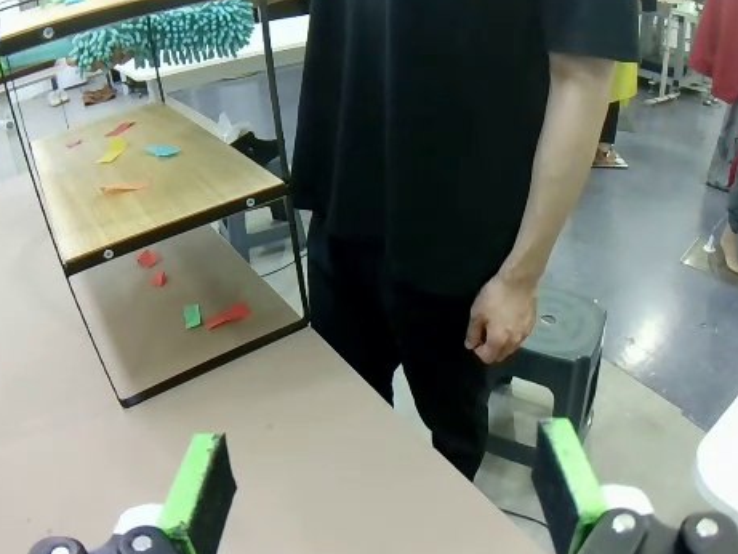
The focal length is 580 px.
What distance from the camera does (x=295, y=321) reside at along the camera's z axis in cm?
60.1

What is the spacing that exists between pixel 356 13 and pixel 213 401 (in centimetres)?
44.6

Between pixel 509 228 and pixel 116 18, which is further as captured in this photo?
pixel 509 228

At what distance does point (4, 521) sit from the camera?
38.6 cm

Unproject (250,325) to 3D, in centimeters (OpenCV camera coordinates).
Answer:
(-12.5, 5.2, 59.9)

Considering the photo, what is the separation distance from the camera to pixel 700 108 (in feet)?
12.72

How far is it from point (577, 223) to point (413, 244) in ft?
6.52

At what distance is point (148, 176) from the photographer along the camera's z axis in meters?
0.54

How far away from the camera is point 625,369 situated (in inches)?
66.09

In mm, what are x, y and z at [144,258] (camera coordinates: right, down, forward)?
(-297, -24, 725)

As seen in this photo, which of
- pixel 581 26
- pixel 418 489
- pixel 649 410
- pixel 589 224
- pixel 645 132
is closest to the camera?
pixel 418 489

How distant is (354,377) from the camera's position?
0.53 metres

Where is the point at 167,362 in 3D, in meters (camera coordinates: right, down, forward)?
(-0.203, 0.087, 0.554)

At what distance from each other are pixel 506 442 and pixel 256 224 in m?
1.60

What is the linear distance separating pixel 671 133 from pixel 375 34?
3.49 m

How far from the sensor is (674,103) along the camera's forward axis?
3979 mm

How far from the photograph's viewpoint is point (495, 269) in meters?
0.70

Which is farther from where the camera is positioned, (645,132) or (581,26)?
(645,132)

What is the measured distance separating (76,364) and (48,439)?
0.11 metres

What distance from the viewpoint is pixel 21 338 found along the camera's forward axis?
58.9 centimetres

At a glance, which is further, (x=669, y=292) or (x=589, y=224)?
(x=589, y=224)

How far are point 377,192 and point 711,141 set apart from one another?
3.53 metres

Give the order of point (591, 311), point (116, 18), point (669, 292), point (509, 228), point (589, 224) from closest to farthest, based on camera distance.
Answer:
point (116, 18), point (509, 228), point (591, 311), point (669, 292), point (589, 224)
